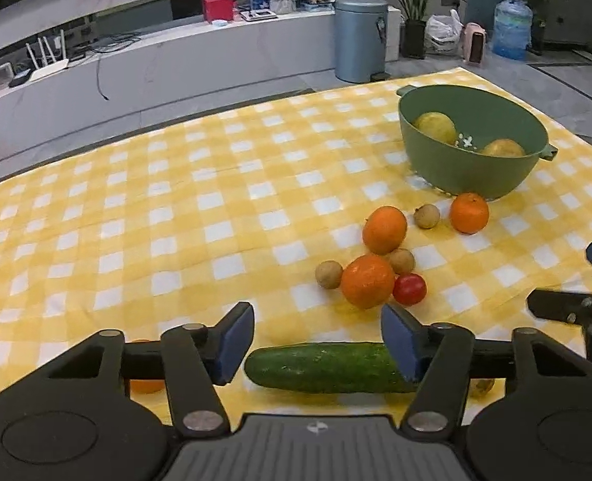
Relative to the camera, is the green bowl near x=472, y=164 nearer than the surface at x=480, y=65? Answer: yes
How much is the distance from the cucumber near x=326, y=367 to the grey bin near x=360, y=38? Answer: ~1.635 meters
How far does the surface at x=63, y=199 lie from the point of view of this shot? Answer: ~0.465 meters
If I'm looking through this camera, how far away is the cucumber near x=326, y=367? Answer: ~0.252 meters
